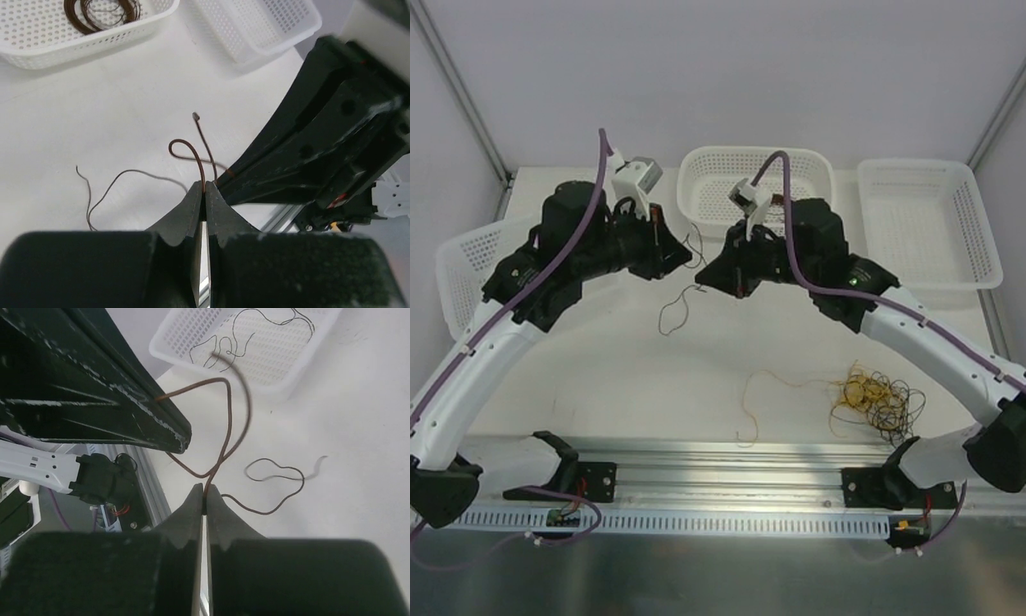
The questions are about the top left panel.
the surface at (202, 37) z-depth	58.6 cm
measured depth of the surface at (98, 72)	47.5 cm
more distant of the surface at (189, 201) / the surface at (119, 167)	The surface at (119, 167)
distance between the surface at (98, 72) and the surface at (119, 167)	18.6 cm
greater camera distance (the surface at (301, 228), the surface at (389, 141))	The surface at (301, 228)
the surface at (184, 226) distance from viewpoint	8.1 cm
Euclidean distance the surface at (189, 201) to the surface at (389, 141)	11.3 cm
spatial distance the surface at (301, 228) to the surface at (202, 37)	49.8 cm
